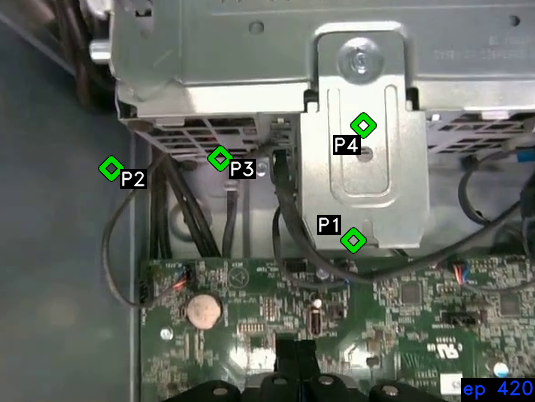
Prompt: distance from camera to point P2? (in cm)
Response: 19.3

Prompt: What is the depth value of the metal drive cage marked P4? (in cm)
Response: 14.0

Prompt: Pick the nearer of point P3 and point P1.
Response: point P1

